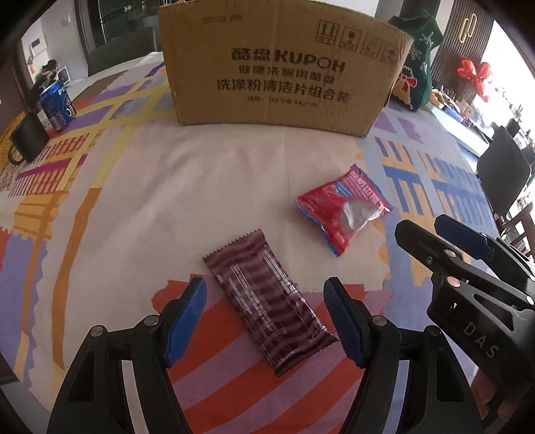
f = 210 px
Query: Width across the dark maroon striped snack bar at pixel (287, 329), please.
Result: 0.040 meters.
Query: Based on this photo, what's the distance between the red snack packet at pixel (342, 205) and the cardboard box at pixel (307, 63)?
Result: 0.131 meters.
